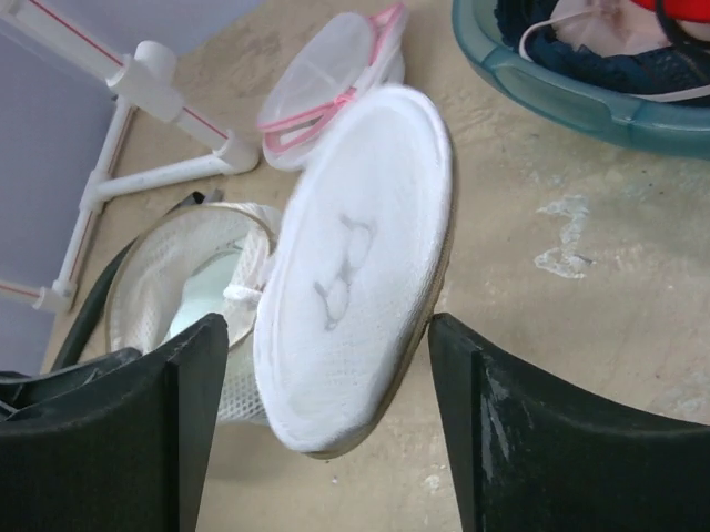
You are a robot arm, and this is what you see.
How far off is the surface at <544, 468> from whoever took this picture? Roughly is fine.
7 cm
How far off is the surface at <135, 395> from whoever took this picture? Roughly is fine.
8 cm
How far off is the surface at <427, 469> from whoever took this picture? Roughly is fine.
32 cm
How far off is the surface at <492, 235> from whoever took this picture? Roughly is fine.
35 cm
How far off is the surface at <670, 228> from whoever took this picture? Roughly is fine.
29 cm
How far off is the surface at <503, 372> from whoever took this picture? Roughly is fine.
10 cm
